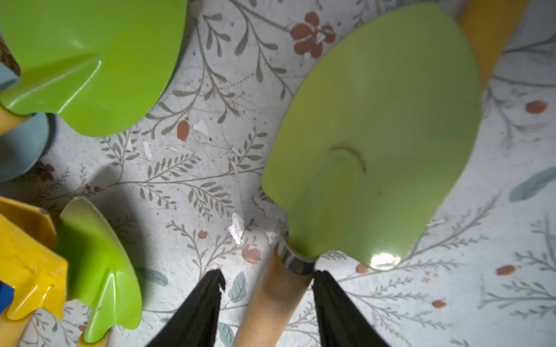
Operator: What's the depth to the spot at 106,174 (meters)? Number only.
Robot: 0.122
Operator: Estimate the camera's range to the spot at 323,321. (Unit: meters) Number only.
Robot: 0.084
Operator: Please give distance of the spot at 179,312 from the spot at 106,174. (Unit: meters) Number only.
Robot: 0.099
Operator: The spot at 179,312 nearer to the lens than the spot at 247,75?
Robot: Yes.
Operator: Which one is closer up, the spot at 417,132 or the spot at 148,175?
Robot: spot at 417,132
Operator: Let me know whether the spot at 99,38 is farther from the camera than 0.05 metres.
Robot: Yes.
